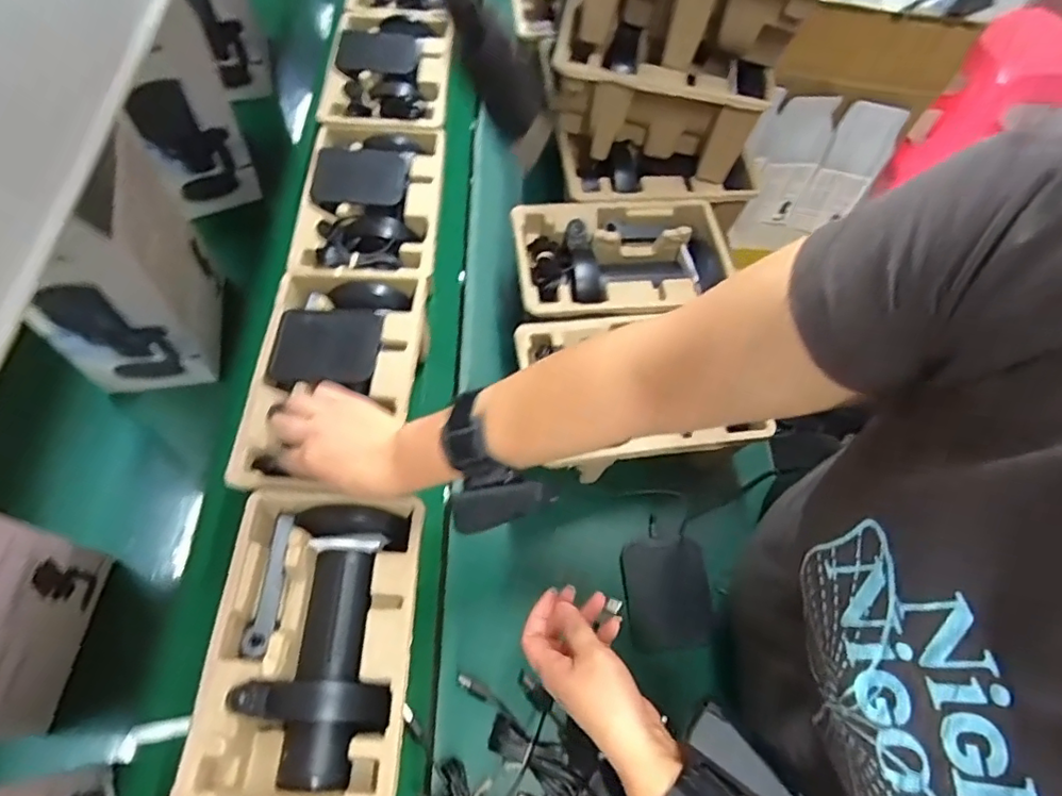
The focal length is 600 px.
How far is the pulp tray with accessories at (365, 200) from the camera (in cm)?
66.5
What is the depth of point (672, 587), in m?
0.571
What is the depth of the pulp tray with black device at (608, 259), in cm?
64.8
